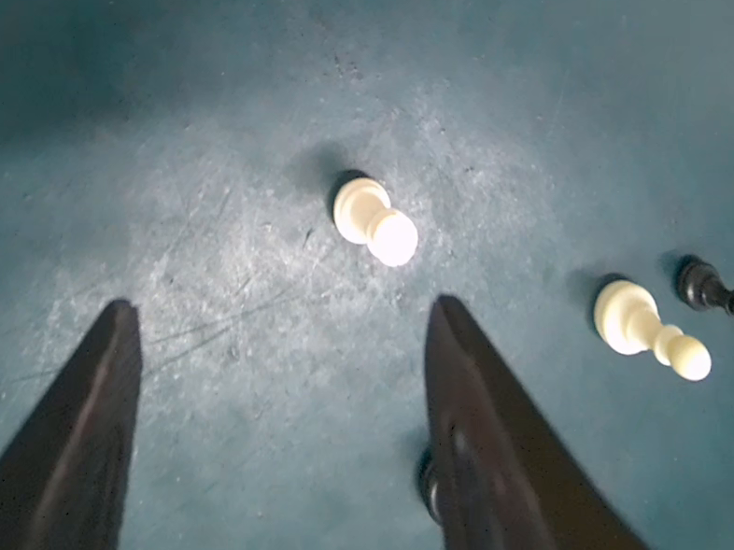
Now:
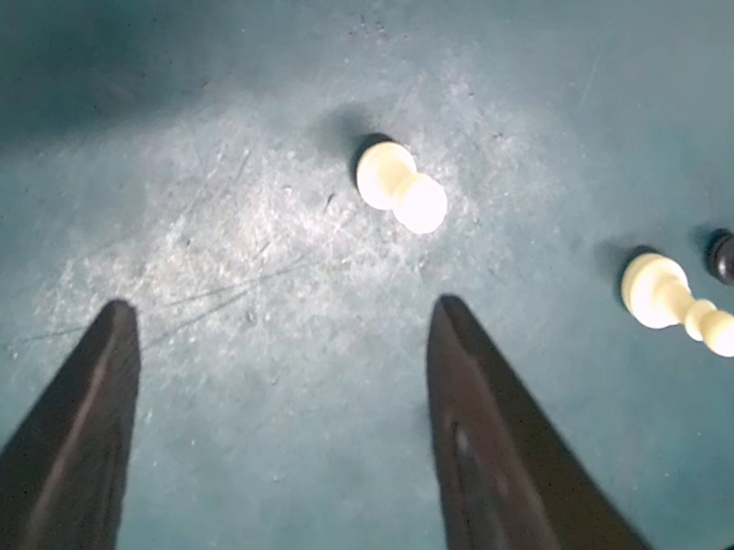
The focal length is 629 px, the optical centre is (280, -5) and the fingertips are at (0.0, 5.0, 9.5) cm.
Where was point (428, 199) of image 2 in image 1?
[397, 236]
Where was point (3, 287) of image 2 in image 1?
out of view
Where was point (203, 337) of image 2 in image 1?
[186, 374]
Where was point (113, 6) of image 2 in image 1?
[98, 52]
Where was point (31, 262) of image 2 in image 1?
[19, 303]
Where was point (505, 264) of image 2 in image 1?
[480, 295]
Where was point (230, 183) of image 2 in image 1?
[211, 221]
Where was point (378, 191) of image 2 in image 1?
[353, 227]
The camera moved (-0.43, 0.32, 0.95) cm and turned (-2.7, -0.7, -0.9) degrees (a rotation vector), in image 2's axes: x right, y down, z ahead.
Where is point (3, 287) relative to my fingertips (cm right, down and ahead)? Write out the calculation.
Same point in image 1: out of view, so can't triangulate
Depth by eye ≈ 15.6 cm
Right of the camera ≈ -6.9 cm
Down from the camera ≈ 6.8 cm
From the fingertips = (right, down, depth) - fingertips = (-6.9, 6.8, 15.6) - (0.0, 5.0, 9.5) = (-6.9, 1.8, 6.1) cm
Between the fingers? no
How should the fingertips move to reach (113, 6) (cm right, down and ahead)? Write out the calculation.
Same point in image 1: (98, 52)
Lens distortion: small, but non-square pixels can throw off triangulation
Depth by eye ≈ 15.9 cm
Right of the camera = (x - centre x) × depth / focal length = (113 - 280) × 15.9 / 629 = -4.2 cm
Down from the camera = (y - centre y) × depth / focal length = (6 - (-5)) × 15.9 / 629 = 0.3 cm
From the fingertips = (right, down, depth) - fingertips = (-4.2, 0.3, 15.9) - (0.0, 5.0, 9.5) = (-4.2, -4.7, 6.4) cm
Between the fingers? no
